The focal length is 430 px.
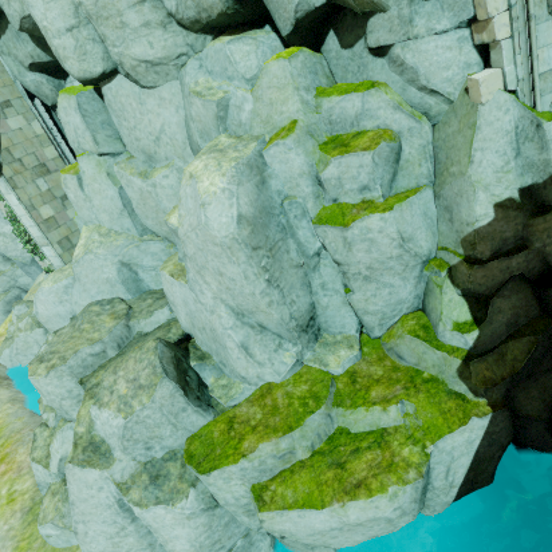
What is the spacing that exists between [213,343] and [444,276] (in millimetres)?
5591

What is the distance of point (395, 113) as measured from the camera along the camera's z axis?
8.55 m

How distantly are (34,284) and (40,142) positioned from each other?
52.0 feet

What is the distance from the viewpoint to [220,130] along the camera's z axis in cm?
1032

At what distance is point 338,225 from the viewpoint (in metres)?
8.93

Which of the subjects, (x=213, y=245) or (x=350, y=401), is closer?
(x=213, y=245)

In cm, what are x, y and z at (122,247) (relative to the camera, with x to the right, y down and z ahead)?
(-473, -93, 1405)

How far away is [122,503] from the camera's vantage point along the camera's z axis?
9434 mm

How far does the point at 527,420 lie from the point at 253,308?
20.9ft

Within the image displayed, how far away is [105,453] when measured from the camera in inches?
371

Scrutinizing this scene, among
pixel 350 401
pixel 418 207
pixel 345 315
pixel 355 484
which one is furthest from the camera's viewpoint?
pixel 345 315

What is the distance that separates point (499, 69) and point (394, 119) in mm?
2196

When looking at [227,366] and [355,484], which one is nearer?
[355,484]

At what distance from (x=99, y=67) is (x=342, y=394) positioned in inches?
399

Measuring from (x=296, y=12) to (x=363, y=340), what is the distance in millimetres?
7591

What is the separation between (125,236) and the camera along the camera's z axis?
14.3 meters

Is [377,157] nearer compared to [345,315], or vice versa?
[377,157]

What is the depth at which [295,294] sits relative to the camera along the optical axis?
388 inches

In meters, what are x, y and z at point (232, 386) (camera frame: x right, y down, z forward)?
(-0.97, 2.60, 10.46)

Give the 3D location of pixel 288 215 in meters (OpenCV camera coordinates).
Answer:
(0.32, -1.37, 9.52)

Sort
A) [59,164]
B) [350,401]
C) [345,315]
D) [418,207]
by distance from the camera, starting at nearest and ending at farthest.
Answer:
1. [418,207]
2. [350,401]
3. [345,315]
4. [59,164]

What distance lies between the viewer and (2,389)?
21.3m

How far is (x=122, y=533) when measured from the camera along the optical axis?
9.79 metres
